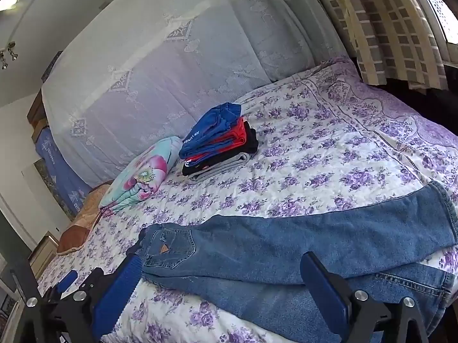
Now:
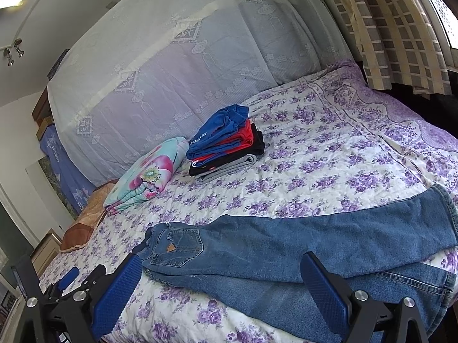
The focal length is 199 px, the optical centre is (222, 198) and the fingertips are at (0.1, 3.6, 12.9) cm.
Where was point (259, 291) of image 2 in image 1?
[250, 292]
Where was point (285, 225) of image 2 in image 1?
[277, 224]
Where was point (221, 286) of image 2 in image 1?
[212, 288]
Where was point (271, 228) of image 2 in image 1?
[263, 228]
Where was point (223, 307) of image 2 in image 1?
[214, 309]
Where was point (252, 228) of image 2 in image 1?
[243, 228]
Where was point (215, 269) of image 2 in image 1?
[206, 271]
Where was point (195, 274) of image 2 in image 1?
[186, 276]
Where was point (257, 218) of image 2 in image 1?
[248, 218]
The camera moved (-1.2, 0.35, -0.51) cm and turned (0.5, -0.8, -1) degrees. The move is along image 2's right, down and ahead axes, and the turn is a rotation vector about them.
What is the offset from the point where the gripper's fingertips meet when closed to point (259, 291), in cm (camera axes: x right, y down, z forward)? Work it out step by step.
In image 1: (250, 292)
Lens distortion: too large to triangulate
Depth ≈ 26.4 cm
Right of the camera ≈ 5.4 cm
Down from the camera ≈ 13.5 cm
Offset = (right, down, depth) - fingertips = (5.4, 13.5, 26.4) - (0.1, 3.6, 12.9) = (5.3, 9.9, 13.5) cm
Would closing now pinch that exact spot? no
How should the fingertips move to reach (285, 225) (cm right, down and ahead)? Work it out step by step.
In image 1: (277, 224)
Lens distortion: small
Corrected for the turn = (277, 224) rotated by (-0.5, 0.8, 1) degrees = (280, 227)
Shift in x = 280 - 285 = -5 px, too small to triangulate
Depth ≈ 33.7 cm
Right of the camera ≈ 11.2 cm
Down from the camera ≈ 4.7 cm
Offset = (right, down, depth) - fingertips = (11.2, 4.7, 33.7) - (0.1, 3.6, 12.9) = (11.1, 1.1, 20.8) cm
Would closing now pinch that exact spot? no
